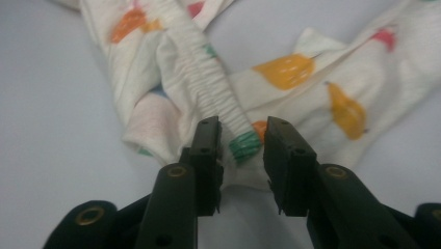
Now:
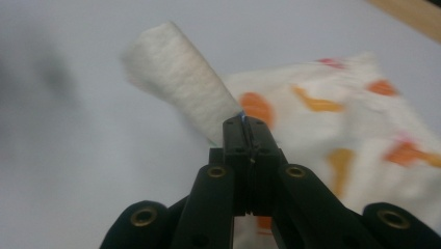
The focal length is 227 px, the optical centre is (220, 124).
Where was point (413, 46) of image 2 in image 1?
out of view
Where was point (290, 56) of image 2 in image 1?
out of view
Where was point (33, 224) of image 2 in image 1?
out of view
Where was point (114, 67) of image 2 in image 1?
out of view
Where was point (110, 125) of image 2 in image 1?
out of view
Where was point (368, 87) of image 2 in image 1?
out of view
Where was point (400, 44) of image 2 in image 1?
out of view
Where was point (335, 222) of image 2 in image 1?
on the gripper
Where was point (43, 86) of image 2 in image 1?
out of view
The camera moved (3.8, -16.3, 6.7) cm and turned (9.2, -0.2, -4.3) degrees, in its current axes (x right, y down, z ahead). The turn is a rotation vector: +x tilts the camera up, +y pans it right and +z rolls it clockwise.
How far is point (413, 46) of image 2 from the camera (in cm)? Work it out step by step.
Same point in image 1: out of view, so can't triangulate
Depth ≈ 20.6 cm
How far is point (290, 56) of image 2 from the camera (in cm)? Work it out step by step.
Same point in image 1: out of view, so can't triangulate
Depth ≈ 20.0 cm
